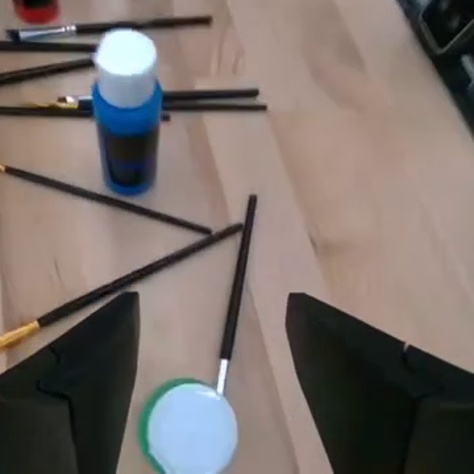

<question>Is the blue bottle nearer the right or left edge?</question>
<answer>left</answer>
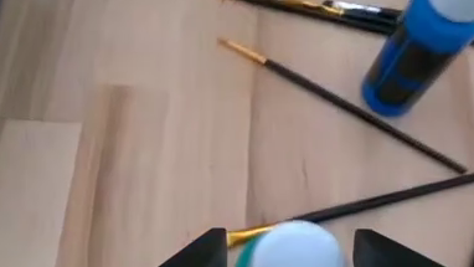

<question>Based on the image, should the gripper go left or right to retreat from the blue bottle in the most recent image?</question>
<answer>left</answer>
